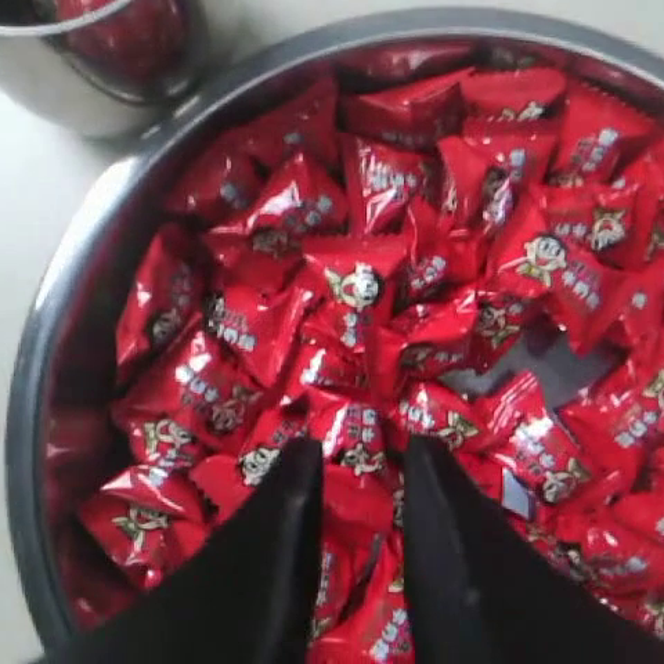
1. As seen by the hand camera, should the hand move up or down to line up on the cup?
Up
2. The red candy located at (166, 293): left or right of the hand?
Left
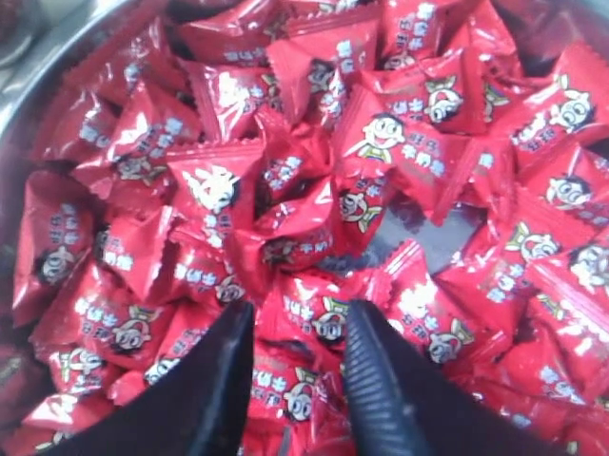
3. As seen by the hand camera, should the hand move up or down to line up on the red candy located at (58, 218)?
Up
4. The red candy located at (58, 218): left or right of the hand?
Left
